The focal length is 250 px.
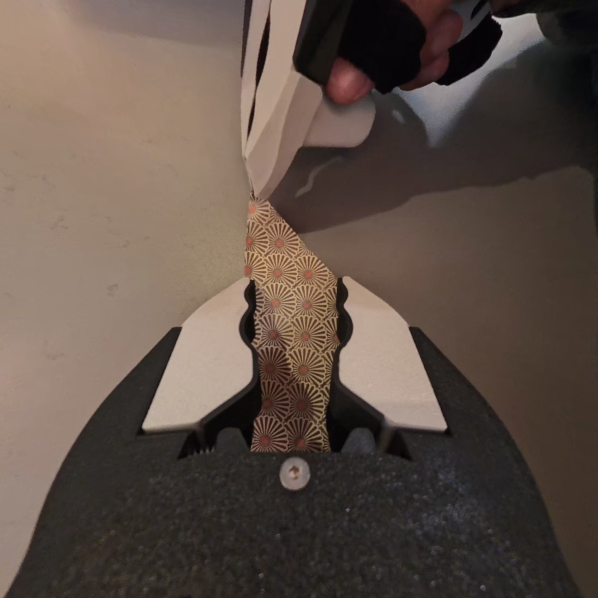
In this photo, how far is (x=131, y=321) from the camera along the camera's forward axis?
0.142 meters

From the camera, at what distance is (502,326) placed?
0.141 meters

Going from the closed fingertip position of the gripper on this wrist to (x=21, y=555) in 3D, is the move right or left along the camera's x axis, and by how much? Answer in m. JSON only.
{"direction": "left", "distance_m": 0.131}

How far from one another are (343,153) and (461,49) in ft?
0.240

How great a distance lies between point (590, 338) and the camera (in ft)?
0.458

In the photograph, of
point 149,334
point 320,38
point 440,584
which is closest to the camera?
point 440,584

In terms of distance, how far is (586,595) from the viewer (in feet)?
0.381

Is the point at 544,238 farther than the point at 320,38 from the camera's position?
Yes

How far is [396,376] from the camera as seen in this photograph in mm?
73

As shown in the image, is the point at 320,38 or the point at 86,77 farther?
the point at 86,77

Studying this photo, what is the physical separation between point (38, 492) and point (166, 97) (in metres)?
0.242

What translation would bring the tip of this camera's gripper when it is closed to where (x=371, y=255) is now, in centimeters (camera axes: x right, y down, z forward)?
(4.4, -1.6, 0.7)

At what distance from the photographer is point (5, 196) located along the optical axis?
0.157m

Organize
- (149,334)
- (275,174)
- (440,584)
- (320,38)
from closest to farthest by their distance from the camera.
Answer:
(440,584) → (320,38) → (275,174) → (149,334)

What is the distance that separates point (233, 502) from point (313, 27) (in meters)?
0.129

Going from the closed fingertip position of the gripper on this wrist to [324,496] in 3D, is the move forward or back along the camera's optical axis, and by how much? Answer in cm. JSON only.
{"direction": "back", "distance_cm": 9.7}

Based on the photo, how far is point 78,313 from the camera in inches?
5.63

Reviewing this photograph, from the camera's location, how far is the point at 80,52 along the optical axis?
180 mm

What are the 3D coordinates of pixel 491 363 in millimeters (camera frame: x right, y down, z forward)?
(106, 36, 138)

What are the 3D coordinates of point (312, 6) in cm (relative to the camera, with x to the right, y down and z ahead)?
(0.4, -9.0, 7.7)

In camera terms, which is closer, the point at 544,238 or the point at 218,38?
the point at 544,238

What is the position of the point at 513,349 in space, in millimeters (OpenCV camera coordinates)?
(119, 28, 139)

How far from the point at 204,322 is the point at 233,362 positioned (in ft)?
0.082

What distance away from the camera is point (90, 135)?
16.6 centimetres

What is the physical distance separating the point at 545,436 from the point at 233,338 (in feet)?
0.546

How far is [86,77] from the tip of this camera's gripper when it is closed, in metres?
0.209

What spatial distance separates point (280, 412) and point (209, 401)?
75 mm
